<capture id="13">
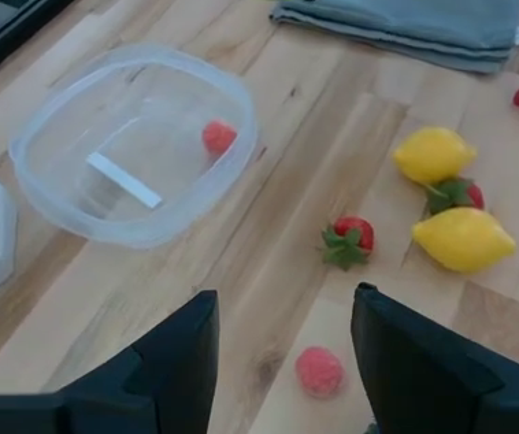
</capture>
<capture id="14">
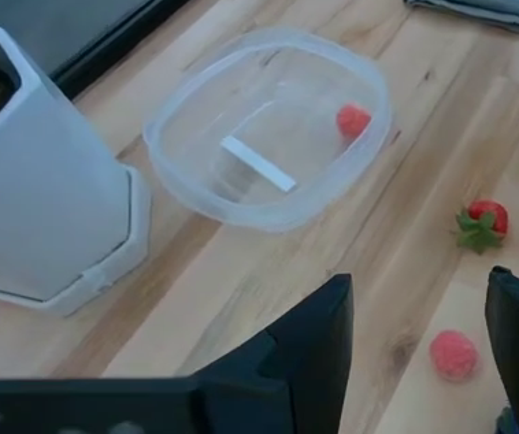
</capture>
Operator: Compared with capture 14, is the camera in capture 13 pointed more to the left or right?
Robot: right
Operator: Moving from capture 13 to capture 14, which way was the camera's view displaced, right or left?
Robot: left
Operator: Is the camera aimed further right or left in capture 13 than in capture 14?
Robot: right
